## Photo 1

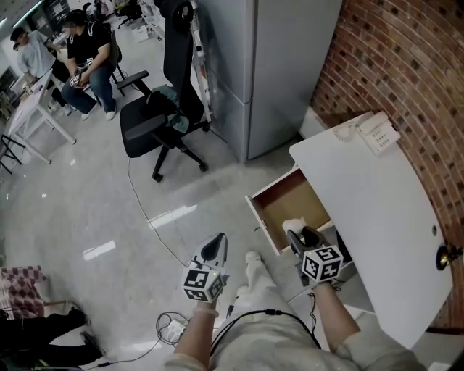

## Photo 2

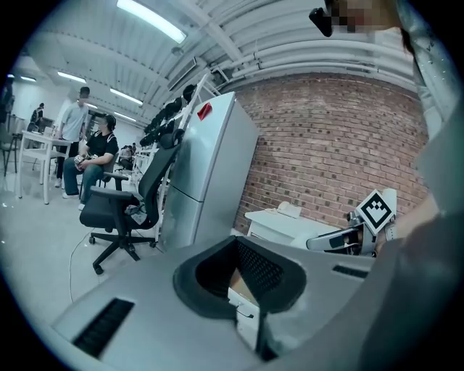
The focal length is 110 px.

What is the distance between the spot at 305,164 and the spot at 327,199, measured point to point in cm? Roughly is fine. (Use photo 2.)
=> 35 cm
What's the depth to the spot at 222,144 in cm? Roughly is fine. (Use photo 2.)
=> 73 cm
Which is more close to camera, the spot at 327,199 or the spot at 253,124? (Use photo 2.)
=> the spot at 327,199
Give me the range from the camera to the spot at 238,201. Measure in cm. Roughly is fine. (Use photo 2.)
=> 111 cm
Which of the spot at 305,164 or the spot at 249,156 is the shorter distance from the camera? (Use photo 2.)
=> the spot at 305,164
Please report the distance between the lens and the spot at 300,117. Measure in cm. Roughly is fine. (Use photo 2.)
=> 92 cm
